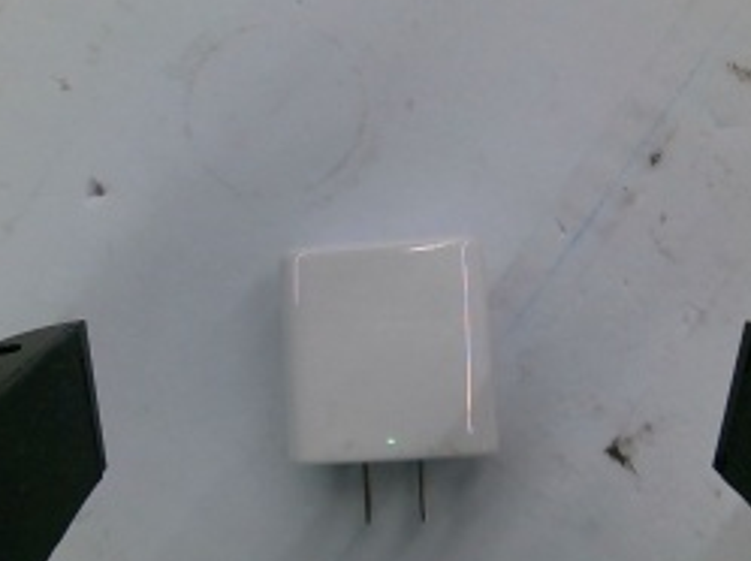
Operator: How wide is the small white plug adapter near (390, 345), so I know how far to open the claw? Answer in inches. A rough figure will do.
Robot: 2 inches.
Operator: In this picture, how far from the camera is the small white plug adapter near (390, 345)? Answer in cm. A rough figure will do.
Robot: 14 centimeters.
